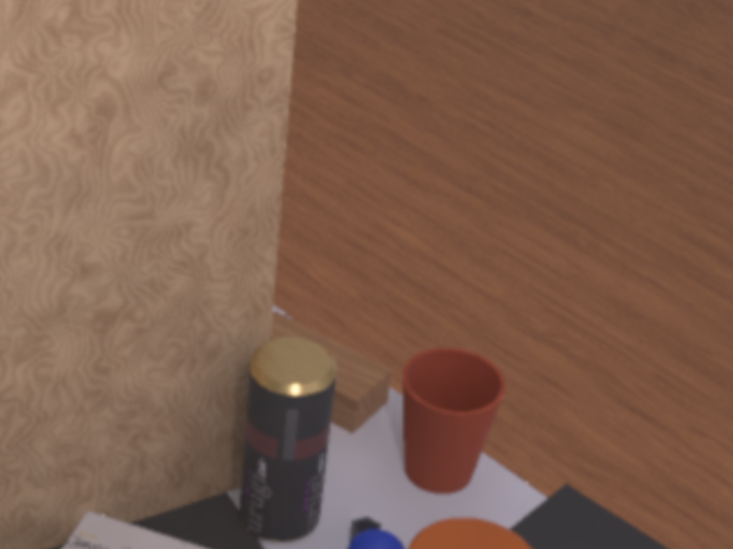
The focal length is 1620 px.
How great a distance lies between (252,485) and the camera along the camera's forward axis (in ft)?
3.312

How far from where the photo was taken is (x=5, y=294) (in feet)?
2.875

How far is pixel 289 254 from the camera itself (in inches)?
111.82

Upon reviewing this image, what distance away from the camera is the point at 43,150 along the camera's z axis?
0.836 meters

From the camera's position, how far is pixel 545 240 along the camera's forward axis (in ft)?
9.683

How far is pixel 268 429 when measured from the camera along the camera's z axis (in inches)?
38.36

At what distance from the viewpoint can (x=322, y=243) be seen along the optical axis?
2.878 meters

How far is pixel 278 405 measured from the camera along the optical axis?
961 millimetres
